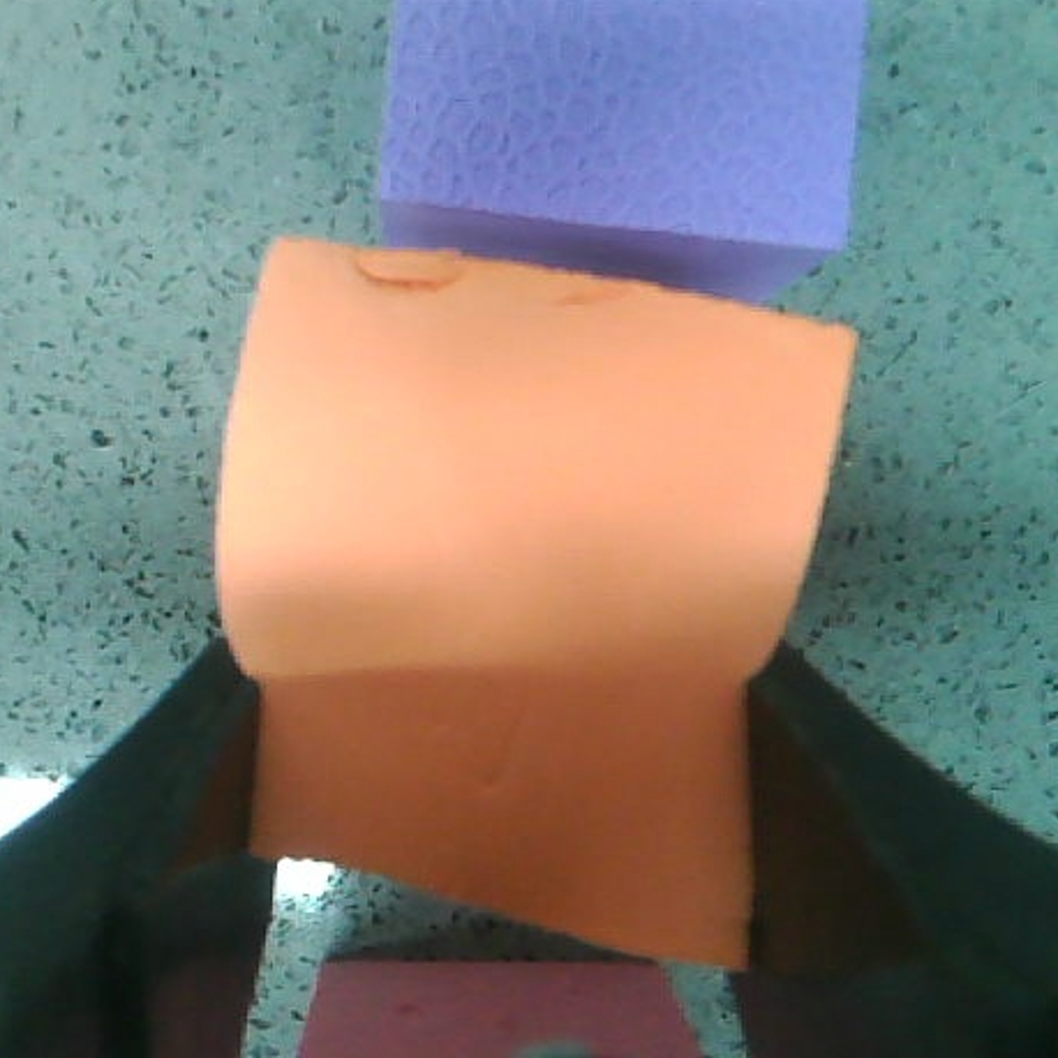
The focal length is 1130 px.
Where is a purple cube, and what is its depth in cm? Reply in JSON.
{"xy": [617, 112], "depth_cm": 14.4}
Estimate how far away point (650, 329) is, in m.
0.11
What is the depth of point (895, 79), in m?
0.21
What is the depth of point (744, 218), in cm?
14.4
